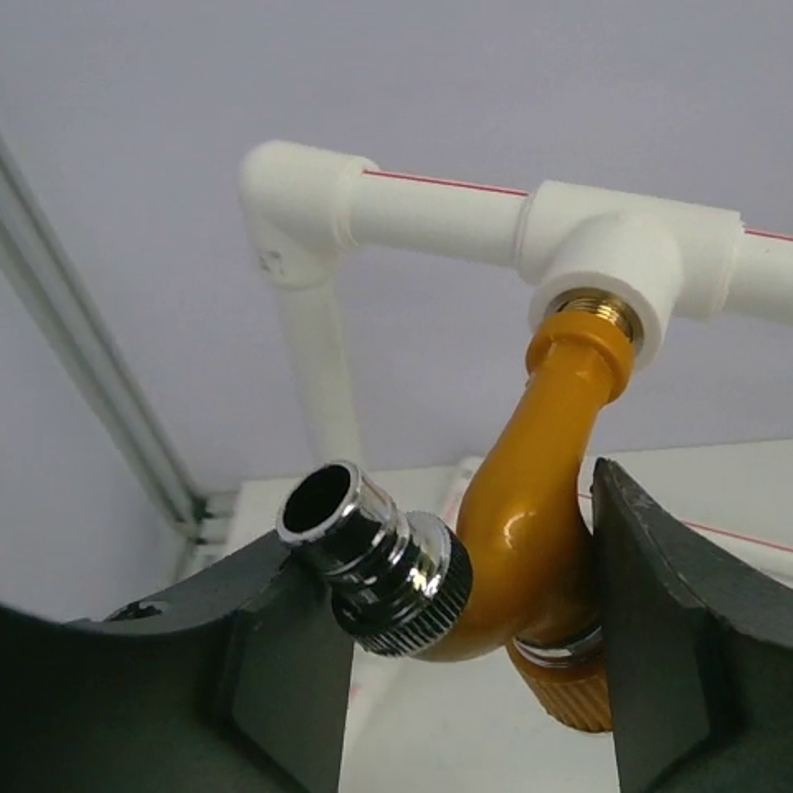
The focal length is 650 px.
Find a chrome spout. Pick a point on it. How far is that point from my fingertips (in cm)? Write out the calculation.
Where the fingertips would meet: pixel (479, 481), depth ~ 14.9 cm
Chrome spout: pixel (367, 555), depth ~ 9.9 cm
Ahead = object depth - fingertip depth = 9.9 - 14.9 = -5.0 cm
Right of the fingertips ~ -1.7 cm
Down from the fingertips ~ 0.6 cm
Distance = sqrt(ahead**2 + right**2 + down**2) = sqrt((-5.0)**2 + (-1.7)**2 + 0.6**2) = 5.3 cm
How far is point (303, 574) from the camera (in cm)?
9.5
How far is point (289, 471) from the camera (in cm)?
62.9
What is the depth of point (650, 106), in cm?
41.4
